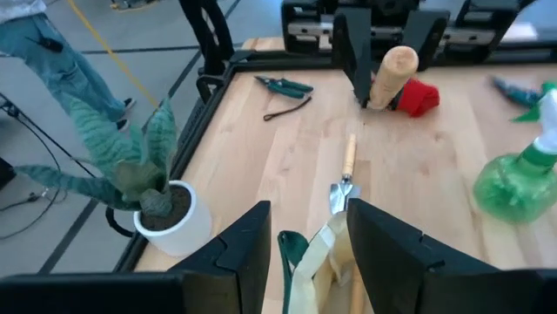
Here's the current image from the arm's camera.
> Tell me the gap between the fingertips and the trowel at 345,191. In millimeters, please. Roughly is fine. Answer in a sentence.
The distance separating the trowel at 345,191 from the fingertips is 364 millimeters.
> How far should I advance the hand so its fingertips are level with the bottle at 515,187? In millimeters, please. Roughly is fine. Answer in a sentence.
Along where the gripper points, the separation between its tips and the bottle at 515,187 is 237 millimeters.
> How far should you strafe to line up with the pale wooden tool handle at 399,64? In millimeters, please. Roughly is fine. Answer in a sentence.
The horizontal offset in the image from the tool tip to the pale wooden tool handle at 399,64 is 47 millimeters to the right.
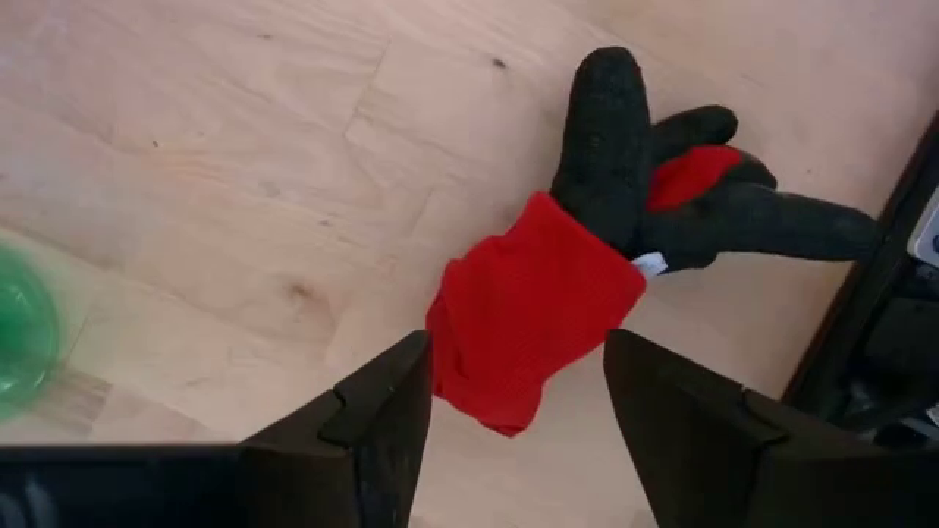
> Tell me the gap between the fingertips and the translucent green bottle. In millimeters, please. Roughly is fine. Answer in a sentence.
The distance separating the translucent green bottle from the fingertips is 226 millimeters.
